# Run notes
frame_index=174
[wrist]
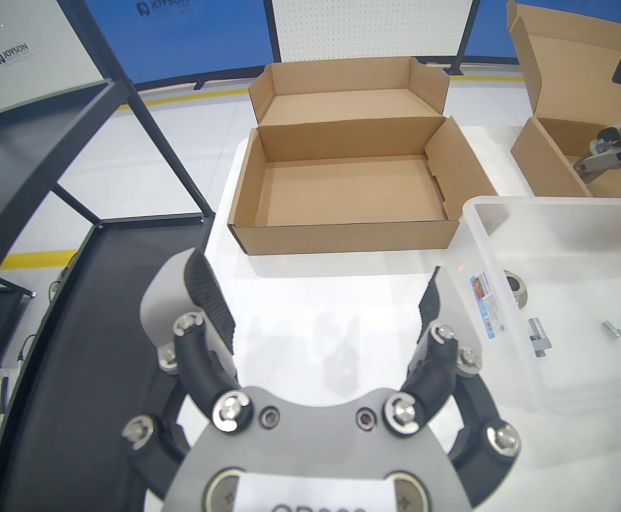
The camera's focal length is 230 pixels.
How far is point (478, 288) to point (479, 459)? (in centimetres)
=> I'd say 19.6 centimetres.
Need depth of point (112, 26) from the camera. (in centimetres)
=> 135.4 centimetres, roughly.
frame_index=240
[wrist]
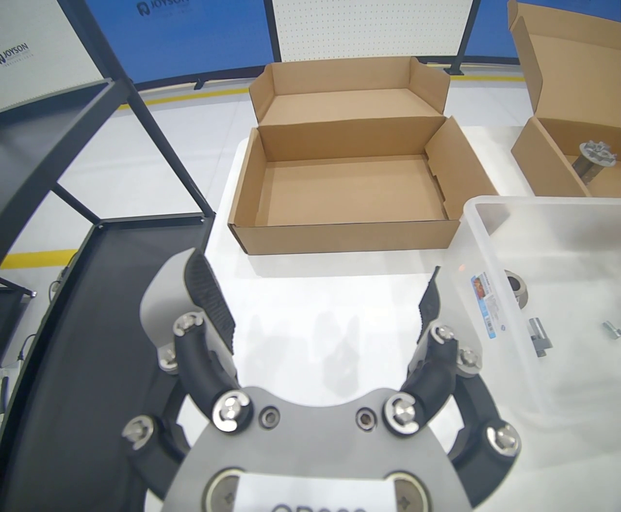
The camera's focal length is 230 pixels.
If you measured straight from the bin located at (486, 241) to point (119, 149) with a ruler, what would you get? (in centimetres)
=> The distance is about 197.3 centimetres.
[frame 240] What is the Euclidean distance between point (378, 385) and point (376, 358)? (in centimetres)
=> They're about 2.6 centimetres apart.
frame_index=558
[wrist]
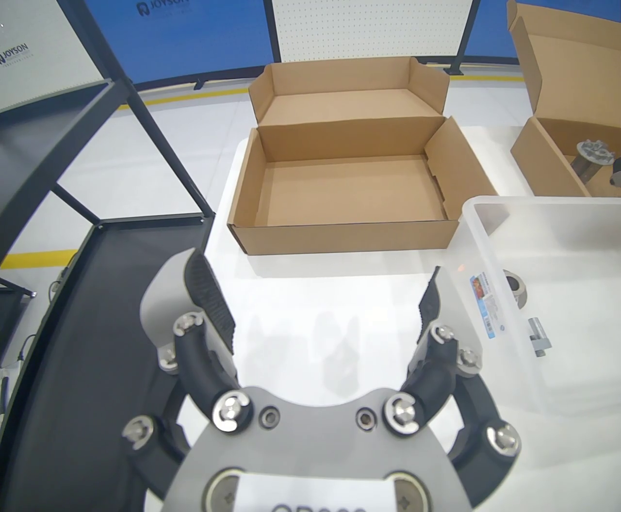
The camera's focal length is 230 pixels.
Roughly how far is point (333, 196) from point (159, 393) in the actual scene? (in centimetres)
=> It's about 34.5 centimetres.
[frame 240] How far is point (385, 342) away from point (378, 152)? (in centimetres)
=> 32.2 centimetres or so.
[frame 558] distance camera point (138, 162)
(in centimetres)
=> Looks like 135.0 centimetres.
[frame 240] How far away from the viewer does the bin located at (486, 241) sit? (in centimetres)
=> It's roughly 20.4 centimetres from the lens.
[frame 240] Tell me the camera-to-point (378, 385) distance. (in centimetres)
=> Roughly 23.1 centimetres from the viewpoint.
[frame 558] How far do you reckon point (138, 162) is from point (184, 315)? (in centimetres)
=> About 169.7 centimetres apart.
